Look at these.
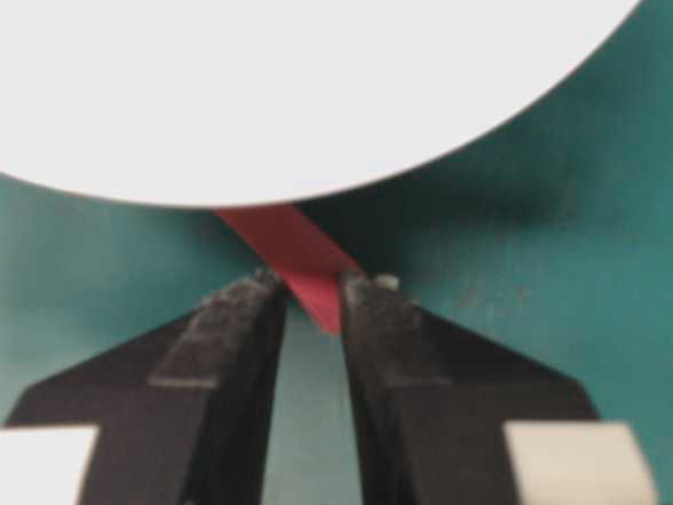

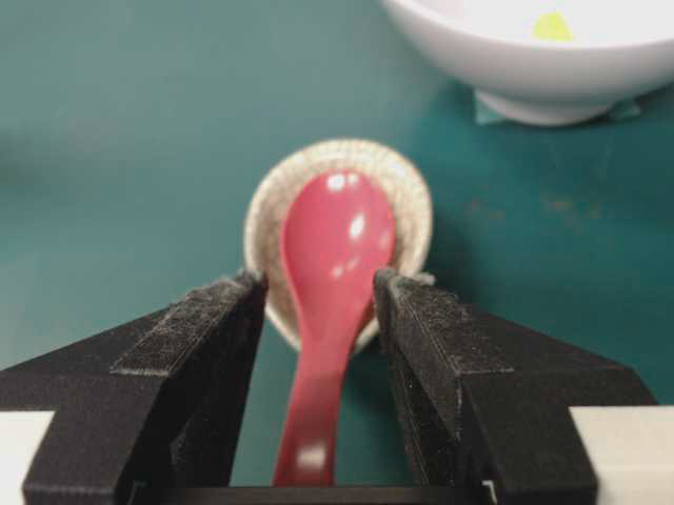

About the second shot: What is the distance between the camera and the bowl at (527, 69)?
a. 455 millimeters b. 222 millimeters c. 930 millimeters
b.
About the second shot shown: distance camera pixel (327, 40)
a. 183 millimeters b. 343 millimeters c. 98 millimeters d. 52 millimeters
b.
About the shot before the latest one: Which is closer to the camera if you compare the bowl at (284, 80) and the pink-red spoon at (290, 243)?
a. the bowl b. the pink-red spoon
a.
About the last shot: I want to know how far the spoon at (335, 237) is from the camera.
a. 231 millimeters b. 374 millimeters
a.
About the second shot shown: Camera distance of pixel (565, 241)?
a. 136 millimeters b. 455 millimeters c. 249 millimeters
c.
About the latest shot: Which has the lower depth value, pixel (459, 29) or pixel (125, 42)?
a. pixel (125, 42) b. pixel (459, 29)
b.
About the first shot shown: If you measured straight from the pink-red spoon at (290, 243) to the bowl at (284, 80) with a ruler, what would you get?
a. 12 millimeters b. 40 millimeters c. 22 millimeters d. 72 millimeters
b.
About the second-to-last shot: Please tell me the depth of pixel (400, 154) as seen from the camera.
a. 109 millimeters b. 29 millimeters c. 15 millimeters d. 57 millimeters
a.
